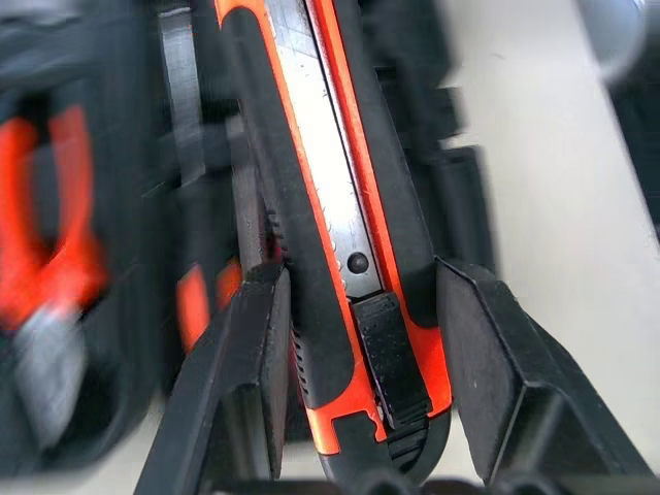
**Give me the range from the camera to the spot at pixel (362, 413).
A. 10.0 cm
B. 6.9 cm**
A.

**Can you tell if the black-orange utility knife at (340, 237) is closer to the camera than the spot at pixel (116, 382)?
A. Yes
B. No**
A.

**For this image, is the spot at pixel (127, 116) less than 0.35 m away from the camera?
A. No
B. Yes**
B.

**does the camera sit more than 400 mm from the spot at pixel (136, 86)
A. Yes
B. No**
B.

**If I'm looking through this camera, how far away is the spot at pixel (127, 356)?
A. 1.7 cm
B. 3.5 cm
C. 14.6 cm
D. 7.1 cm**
C.

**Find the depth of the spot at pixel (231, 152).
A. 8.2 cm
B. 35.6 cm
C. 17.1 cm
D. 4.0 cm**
C.

